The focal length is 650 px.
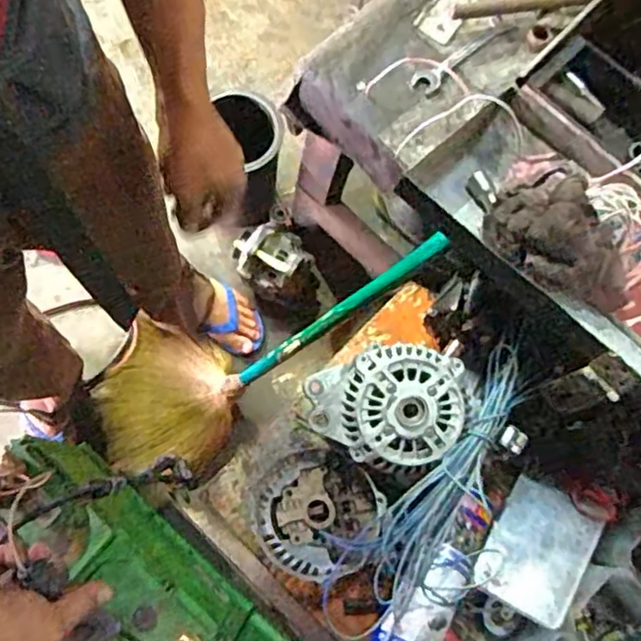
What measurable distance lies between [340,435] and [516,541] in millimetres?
240

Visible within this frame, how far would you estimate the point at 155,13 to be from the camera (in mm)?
462

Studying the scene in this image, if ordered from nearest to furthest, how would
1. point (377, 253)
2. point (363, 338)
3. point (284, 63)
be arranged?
point (363, 338) < point (377, 253) < point (284, 63)

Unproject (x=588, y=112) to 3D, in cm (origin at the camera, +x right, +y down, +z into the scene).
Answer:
(27.8, -21.7, 71.9)

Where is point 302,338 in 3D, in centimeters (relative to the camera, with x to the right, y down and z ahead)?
(-3.1, 3.0, 100.7)

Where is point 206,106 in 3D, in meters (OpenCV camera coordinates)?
(-0.092, -0.168, 0.521)

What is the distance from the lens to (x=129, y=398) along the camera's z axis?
1249 millimetres

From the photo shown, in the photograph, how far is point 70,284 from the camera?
1.258m

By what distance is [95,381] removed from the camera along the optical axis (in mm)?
1248

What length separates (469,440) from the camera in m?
0.673

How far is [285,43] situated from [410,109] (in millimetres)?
836

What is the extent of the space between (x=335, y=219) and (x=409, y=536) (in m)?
0.697

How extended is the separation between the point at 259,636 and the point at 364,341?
370 millimetres

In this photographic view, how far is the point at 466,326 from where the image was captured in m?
0.744

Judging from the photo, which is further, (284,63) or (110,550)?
(284,63)

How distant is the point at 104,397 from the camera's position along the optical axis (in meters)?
1.240

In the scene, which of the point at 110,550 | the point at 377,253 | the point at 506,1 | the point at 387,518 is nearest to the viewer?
the point at 110,550

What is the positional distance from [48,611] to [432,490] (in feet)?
1.289

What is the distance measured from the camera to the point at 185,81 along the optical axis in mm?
494

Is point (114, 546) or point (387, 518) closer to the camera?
point (114, 546)

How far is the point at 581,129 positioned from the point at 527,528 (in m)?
0.427

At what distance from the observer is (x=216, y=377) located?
3.992 feet

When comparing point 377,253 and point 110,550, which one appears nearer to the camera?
point 110,550
